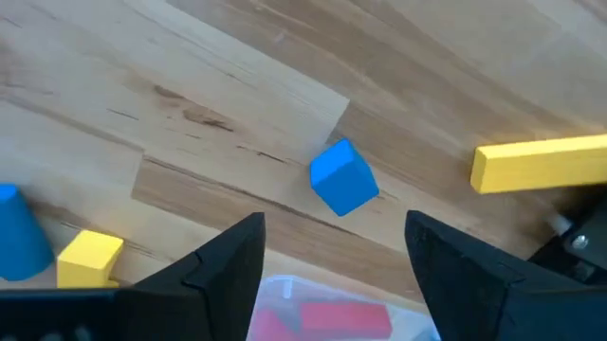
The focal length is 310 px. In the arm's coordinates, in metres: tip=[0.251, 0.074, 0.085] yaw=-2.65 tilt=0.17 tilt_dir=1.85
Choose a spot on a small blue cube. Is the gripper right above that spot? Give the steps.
Small blue cube: pixel (343, 177)
Going straight down, the gripper lands at: (331, 123)
Error right in the image ≈ 0.007 m
Error up in the image ≈ -0.021 m
Image right, in the arm's axes = (cos(yaw), sin(yaw)) = (cos(-2.65), sin(-2.65)) = (-0.882, -0.472)
Image up, in the arm's axes = (-sin(yaw), cos(yaw)) = (0.472, -0.882)
Move = error right * image right + error up * image up = 0.007 * (-0.882, -0.472) + (-0.021) * (0.472, -0.882) = (-0.016, 0.015) m
Target = tip + move = (0.251, 0.074) + (-0.016, 0.015) = (0.235, 0.089) m
Length of the move = sqrt((-0.016)^2 + 0.015^2) = 0.022 m
Lined up (within 0.02 m)? 0.022 >= 0.02, so no
